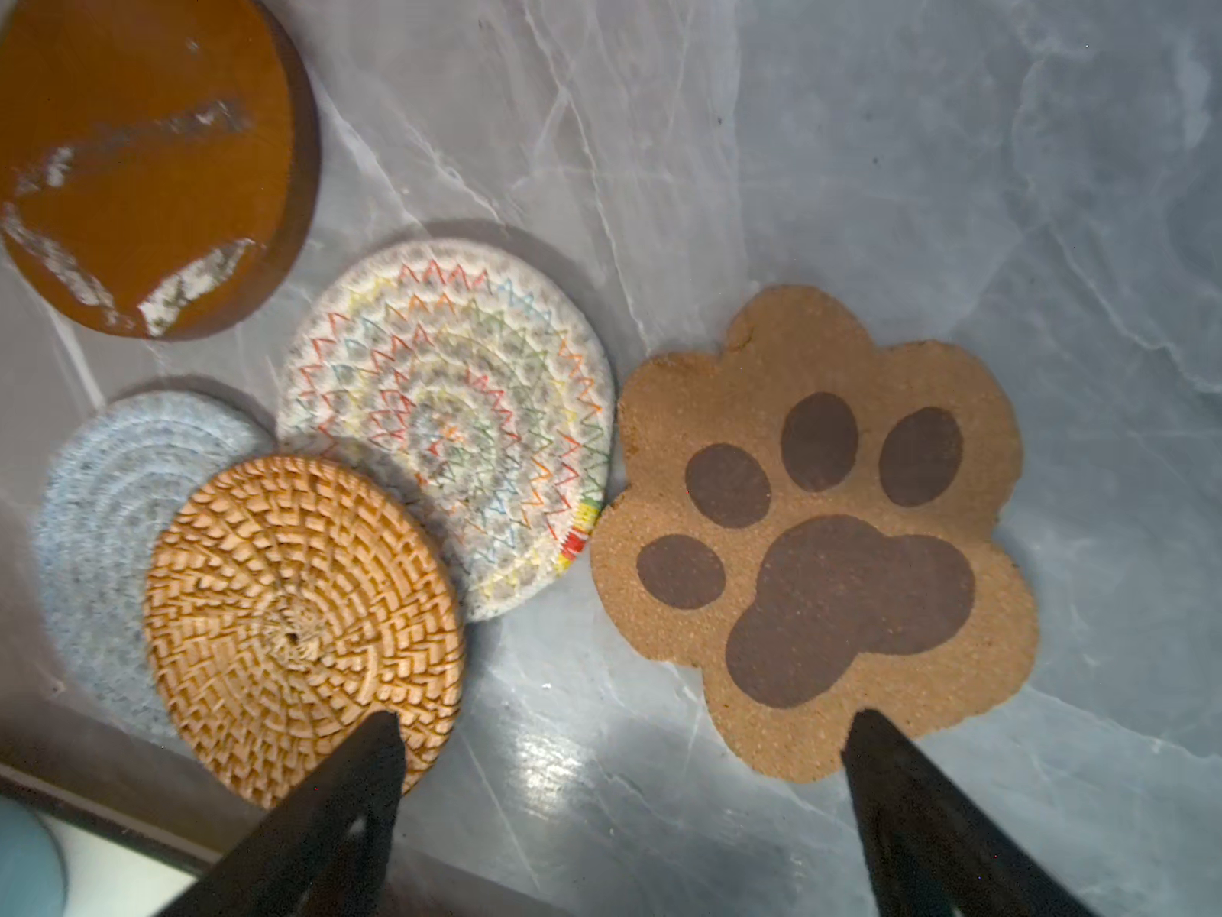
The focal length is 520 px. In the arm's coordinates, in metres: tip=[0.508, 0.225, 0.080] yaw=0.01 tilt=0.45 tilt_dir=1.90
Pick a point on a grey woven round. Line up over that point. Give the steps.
Grey woven round: at (105, 491)
Spot straight below the gripper: (655, 620)
Error right in the image ~ -0.186 m
Error up in the image ~ 0.033 m
Image right, in the arm's axes = (cos(yaw), sin(yaw)) = (cos(0.01), sin(0.01)) = (1.000, 0.010)
Image up, in the arm's axes = (-sin(yaw), cos(yaw)) = (-0.010, 1.000)
Move = error right * image right + error up * image up = -0.186 * (1.000, 0.010) + 0.033 * (-0.010, 1.000) = (-0.186, 0.031) m
Goal = tip + move = (0.508, 0.225) + (-0.186, 0.031) = (0.322, 0.256) m
Length of the move = sqrt((-0.186)**2 + 0.031**2) = 0.189 m
Lined up before moving (within 0.02 m)? 0.189 >= 0.02, so no
